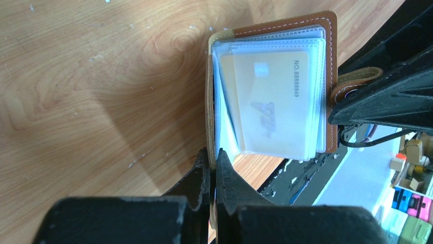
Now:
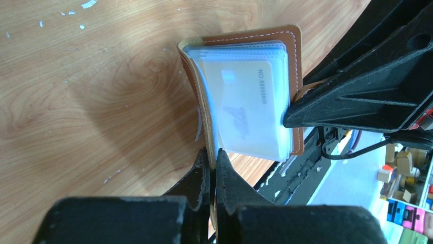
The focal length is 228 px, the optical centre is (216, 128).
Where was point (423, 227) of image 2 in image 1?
[428, 216]
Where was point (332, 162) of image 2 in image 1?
[348, 149]
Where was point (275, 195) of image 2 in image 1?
[292, 182]
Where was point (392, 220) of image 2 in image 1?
[397, 207]
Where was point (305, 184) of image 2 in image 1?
[321, 171]
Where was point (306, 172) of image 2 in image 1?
[323, 159]
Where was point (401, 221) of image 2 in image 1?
[406, 208]
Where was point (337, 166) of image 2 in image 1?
[353, 154]
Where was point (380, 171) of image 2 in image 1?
[393, 160]
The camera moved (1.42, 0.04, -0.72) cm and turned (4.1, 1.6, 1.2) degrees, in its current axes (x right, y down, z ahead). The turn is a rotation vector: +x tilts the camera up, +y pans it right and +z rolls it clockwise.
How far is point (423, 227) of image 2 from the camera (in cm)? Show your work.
Same point in image 1: (428, 216)
Lens distortion: small
Without the rotation = (428, 216) rotated by (-4.1, -1.6, -1.2) degrees = (424, 228)
Shift in x = 424 − 423 = 1 px, too small to triangulate
Estimated depth ≈ 317.8 cm
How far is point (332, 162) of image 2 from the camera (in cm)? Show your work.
Same point in image 1: (348, 149)
Lens distortion: small
Without the rotation = (348, 149) rotated by (-4.1, -1.6, -1.2) degrees = (341, 162)
Shift in x = 341 − 332 = 9 px, too small to triangulate
Estimated depth ≈ 41.1 cm
